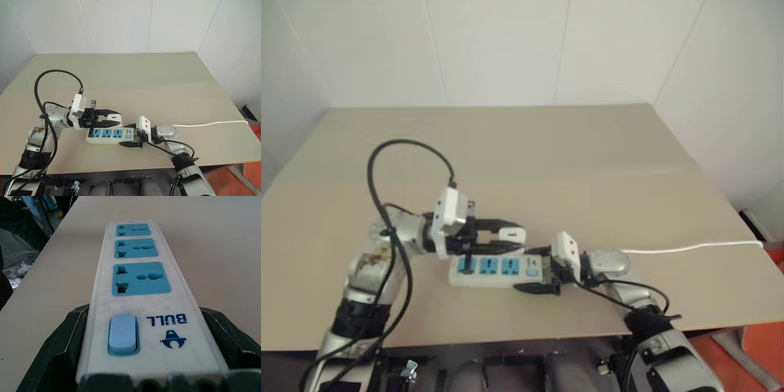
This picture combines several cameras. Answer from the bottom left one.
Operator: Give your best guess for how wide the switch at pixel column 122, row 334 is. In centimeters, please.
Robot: About 1.1 cm.
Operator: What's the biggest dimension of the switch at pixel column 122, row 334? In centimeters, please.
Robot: About 1.7 cm.
